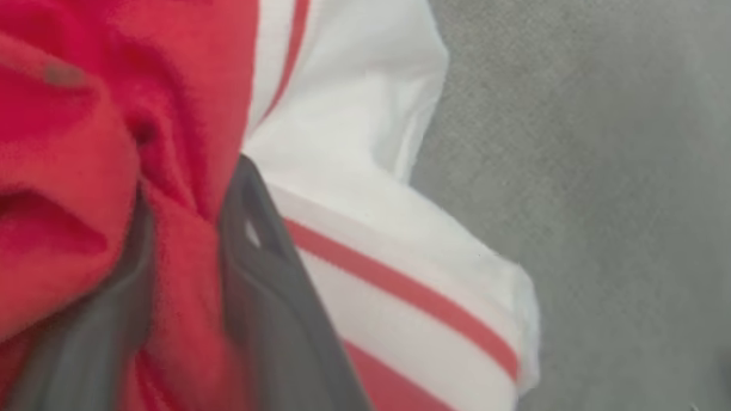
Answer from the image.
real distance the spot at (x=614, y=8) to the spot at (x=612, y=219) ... 12 cm
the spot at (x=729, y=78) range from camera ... 33 cm
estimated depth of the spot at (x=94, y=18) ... 7 cm
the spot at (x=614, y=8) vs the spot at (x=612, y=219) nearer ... The spot at (x=612, y=219)
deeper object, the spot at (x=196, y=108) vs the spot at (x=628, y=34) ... The spot at (x=628, y=34)
